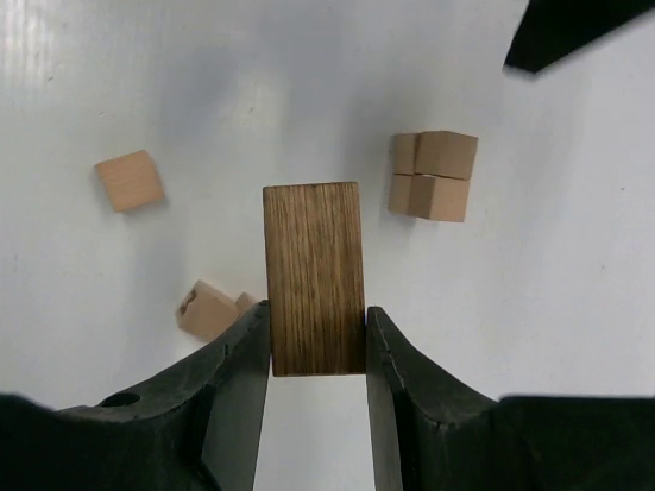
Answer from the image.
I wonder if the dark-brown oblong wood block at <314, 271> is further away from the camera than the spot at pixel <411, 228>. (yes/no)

no

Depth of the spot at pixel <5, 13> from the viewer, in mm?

267 mm from the camera.

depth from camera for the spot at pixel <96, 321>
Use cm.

Close to 31.3 cm.

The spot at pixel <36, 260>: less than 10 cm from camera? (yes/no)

no

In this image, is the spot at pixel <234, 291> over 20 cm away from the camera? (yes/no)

yes

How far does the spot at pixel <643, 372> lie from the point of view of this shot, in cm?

Estimated at 53.8 cm.

